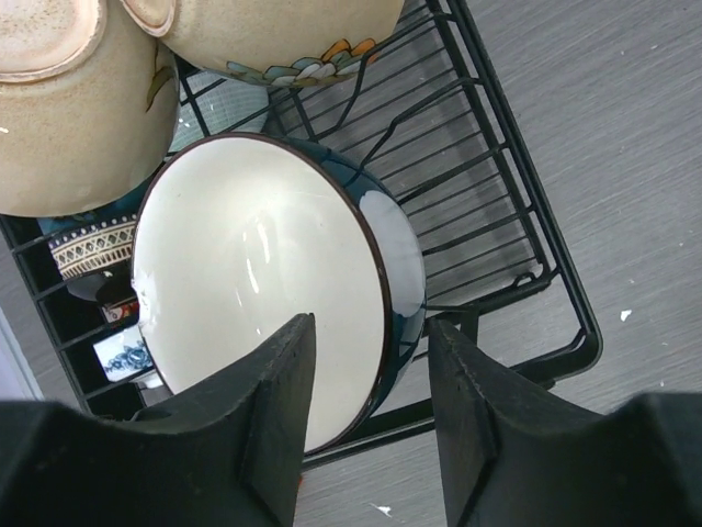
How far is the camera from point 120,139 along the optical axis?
18.5 cm

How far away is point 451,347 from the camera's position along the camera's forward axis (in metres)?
0.108

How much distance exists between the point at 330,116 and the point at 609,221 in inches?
9.65

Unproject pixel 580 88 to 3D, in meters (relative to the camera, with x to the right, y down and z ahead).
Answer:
(0.178, -0.136, 0.356)

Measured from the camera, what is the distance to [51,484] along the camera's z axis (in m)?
0.034

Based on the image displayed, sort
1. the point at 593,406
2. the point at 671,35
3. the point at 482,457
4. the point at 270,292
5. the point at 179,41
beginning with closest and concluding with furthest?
the point at 482,457, the point at 179,41, the point at 270,292, the point at 671,35, the point at 593,406

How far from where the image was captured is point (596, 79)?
35.3cm

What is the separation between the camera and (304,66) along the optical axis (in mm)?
161

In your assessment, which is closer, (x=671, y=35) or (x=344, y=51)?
(x=344, y=51)

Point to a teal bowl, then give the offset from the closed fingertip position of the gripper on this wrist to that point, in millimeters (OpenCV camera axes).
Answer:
[253,253], offset (-43, -23, 33)

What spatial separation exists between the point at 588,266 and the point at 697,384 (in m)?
0.126

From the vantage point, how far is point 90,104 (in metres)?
0.168

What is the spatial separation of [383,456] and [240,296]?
311 mm

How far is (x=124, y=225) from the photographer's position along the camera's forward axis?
0.369m

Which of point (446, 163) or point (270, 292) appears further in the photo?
point (446, 163)

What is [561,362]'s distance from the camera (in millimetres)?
158

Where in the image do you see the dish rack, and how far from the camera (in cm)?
(528,253), 38.1 cm

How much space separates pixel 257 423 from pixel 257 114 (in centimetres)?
33.7

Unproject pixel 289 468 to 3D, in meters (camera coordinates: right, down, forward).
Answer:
(-0.013, 0.043, 0.099)
